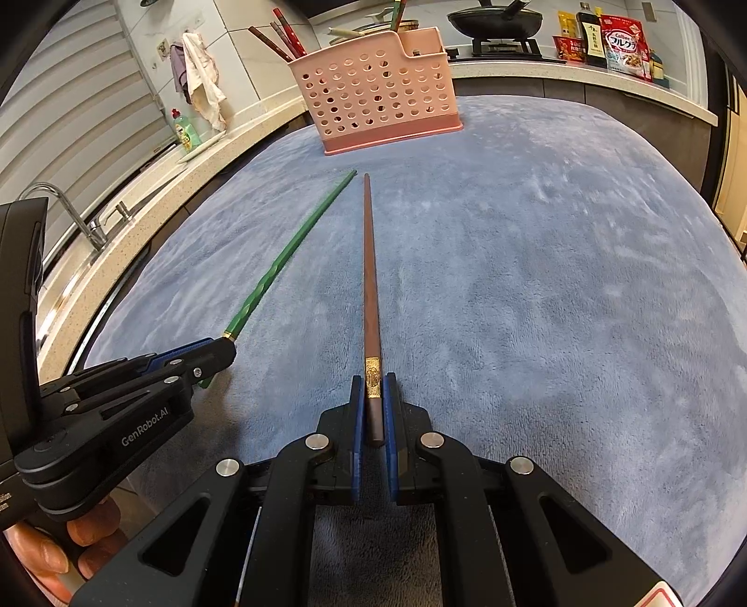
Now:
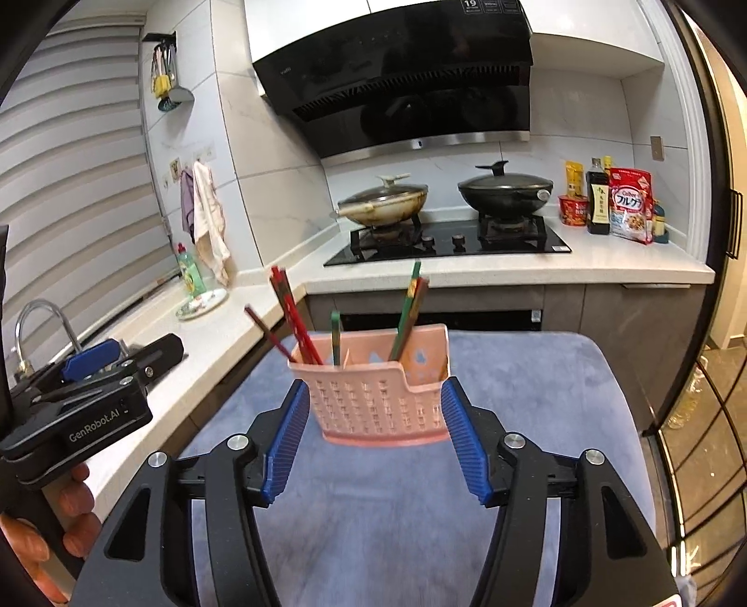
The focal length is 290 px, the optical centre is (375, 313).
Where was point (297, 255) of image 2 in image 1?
[293, 93]
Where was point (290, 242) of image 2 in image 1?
[285, 82]
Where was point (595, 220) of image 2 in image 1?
[591, 53]
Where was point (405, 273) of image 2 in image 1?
hidden
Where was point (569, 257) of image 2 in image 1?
[566, 65]
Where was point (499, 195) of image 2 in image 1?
[489, 15]
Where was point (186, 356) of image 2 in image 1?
[185, 170]
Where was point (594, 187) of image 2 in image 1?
[585, 25]
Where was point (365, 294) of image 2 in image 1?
hidden
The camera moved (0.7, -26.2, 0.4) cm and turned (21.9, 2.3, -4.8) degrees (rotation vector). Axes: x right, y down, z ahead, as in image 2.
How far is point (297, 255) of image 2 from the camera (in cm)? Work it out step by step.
Same point in image 1: (293, 93)
Lens distortion: too large to triangulate
Depth ≈ 104.2 cm
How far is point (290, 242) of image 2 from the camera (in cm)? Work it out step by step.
Same point in image 1: (285, 82)
Lens distortion: too large to triangulate
Depth ≈ 101.4 cm
